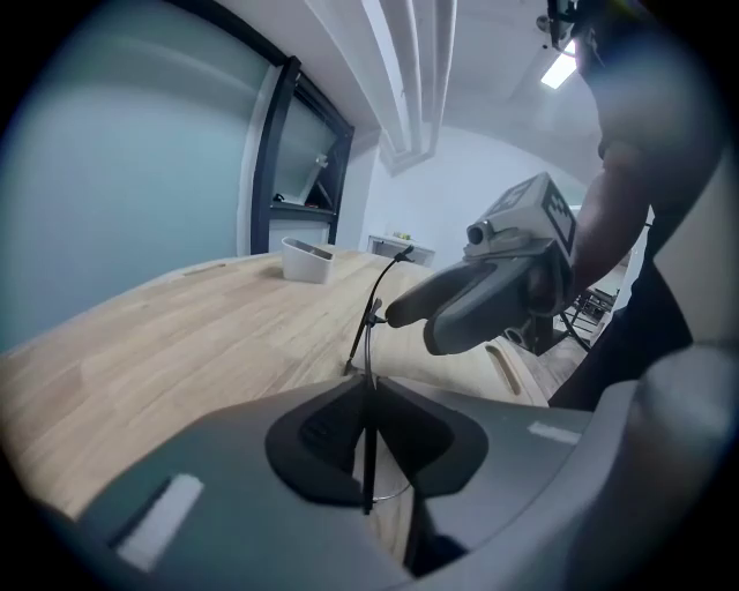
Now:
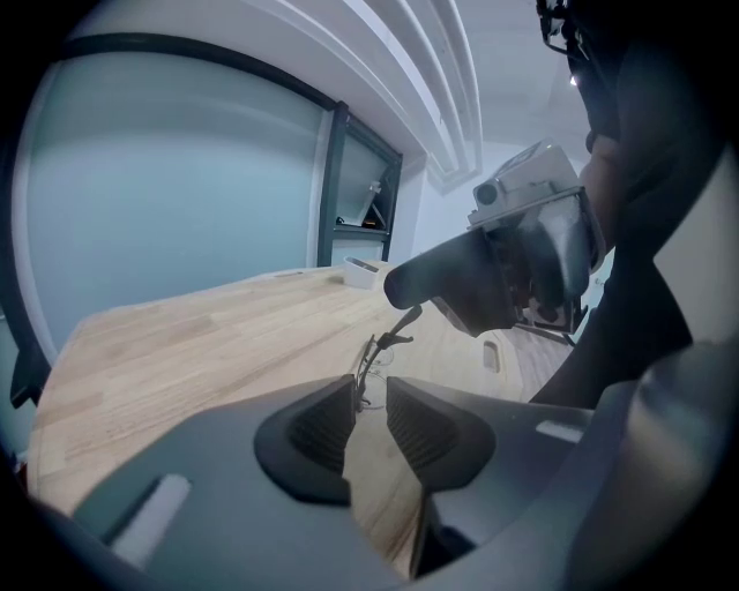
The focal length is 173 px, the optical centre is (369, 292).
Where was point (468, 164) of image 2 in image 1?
[421, 146]
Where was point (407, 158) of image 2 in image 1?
[358, 132]
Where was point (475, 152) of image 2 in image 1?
[431, 134]
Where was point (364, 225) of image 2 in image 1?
[307, 204]
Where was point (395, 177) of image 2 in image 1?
[344, 151]
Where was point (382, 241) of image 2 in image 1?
[328, 223]
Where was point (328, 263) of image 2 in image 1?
[265, 249]
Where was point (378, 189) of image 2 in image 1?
[324, 164]
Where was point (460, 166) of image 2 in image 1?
[412, 147]
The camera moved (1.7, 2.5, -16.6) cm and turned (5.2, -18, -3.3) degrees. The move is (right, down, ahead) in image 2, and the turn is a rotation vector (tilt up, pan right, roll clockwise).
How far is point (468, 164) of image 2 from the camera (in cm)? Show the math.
In image 1: (421, 146)
Lens distortion: too large to triangulate
Depth ≈ 196.1 cm
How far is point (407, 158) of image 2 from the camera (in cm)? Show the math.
In image 1: (358, 132)
Lens distortion: too large to triangulate
Depth ≈ 163.2 cm
